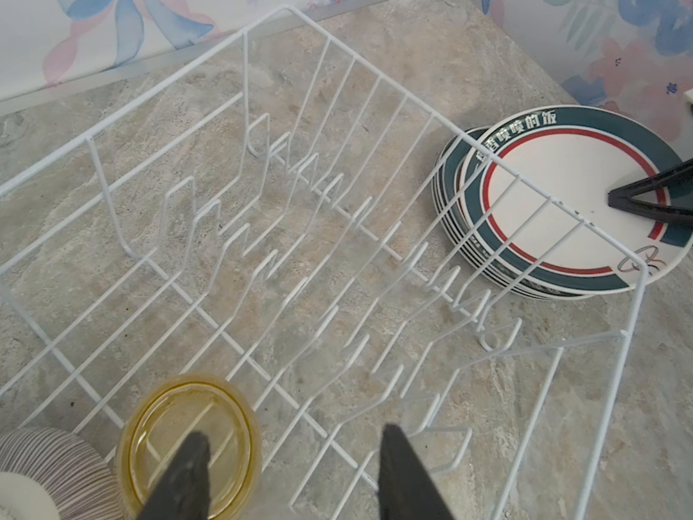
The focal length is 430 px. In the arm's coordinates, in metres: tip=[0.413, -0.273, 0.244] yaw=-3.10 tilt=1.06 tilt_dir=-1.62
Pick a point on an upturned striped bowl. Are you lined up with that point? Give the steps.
Upturned striped bowl: pixel (1, 497)
Spot straight below the gripper: (237, 485)
Gap right in the picture ≈ -0.106 m
Gap up in the picture ≈ -0.003 m
Picture right, in the arm's axes = (cos(yaw), sin(yaw)) = (cos(-3.10), sin(-3.10)) = (-0.999, -0.042)
Picture up, in the arm's axes = (-sin(yaw), cos(yaw)) = (0.042, -0.999)
Move = gap right × picture right + gap up × picture up = -0.106 × (-0.999, -0.042) + (-0.003) × (0.042, -0.999) = (0.106, 0.007) m
New position = tip + move = (0.413, -0.273) + (0.106, 0.007) = (0.519, -0.266) m
Length of the move = √(0.106² + 0.007²) = 0.106 m
Lined up (within 0.02 m)? 0.106 ≥ 0.02, so no
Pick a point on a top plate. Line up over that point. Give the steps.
Top plate: pixel (580, 167)
Spot straight below the gripper: (237, 485)
Gap right in the picture ≈ 0.315 m
Gap up in the picture ≈ 0.244 m
Picture right, in the arm's axes = (cos(yaw), sin(yaw)) = (cos(-3.10), sin(-3.10)) = (-0.999, -0.042)
Picture up, in the arm's axes = (-sin(yaw), cos(yaw)) = (0.042, -0.999)
Move = gap right × picture right + gap up × picture up = 0.315 × (-0.999, -0.042) + 0.244 × (0.042, -0.999) = (-0.304, -0.257) m
New position = tip + move = (0.413, -0.273) + (-0.304, -0.257) = (0.109, -0.530) m
Length of the move = √((-0.304)² + (-0.257)²) = 0.398 m
Lined up already (within 0.02 m)? 0.398 ≥ 0.02, so no
